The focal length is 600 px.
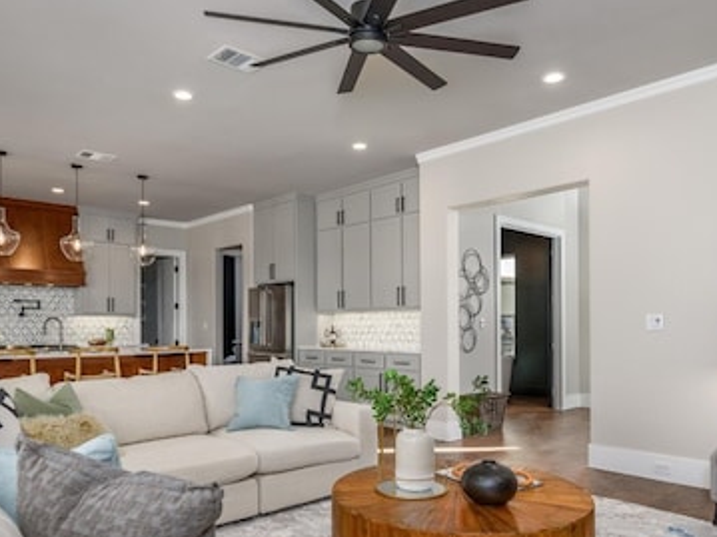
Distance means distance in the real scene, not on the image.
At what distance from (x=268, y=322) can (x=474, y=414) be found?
552cm

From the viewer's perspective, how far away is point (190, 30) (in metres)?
3.54

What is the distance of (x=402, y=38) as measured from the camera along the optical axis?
112 inches

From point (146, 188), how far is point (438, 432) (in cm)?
459

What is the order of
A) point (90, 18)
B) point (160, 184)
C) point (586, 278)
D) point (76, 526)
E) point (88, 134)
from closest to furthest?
point (76, 526), point (90, 18), point (88, 134), point (160, 184), point (586, 278)

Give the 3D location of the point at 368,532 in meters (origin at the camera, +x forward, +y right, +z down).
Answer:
(2.24, 0.04, 1.02)

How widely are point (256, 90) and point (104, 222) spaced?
17.3 ft

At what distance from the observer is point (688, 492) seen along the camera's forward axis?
3930mm

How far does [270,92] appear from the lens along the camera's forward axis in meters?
4.48

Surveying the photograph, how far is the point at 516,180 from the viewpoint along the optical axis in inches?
208

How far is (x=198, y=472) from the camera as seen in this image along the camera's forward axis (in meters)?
3.08

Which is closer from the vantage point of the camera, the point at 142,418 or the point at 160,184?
the point at 142,418

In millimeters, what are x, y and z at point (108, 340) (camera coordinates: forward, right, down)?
(7031, -2959, 865)

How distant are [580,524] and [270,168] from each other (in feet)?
16.9

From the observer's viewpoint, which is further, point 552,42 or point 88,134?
point 88,134

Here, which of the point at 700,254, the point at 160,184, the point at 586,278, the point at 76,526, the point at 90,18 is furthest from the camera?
the point at 586,278

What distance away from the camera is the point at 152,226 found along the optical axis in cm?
948

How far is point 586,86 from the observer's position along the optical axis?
446 cm

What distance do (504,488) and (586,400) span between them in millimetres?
6545

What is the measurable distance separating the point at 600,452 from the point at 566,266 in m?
4.22

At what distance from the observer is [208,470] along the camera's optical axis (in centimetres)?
312

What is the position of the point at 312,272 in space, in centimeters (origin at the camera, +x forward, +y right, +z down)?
(767, -59, 7)

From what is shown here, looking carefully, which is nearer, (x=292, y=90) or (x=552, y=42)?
(x=552, y=42)
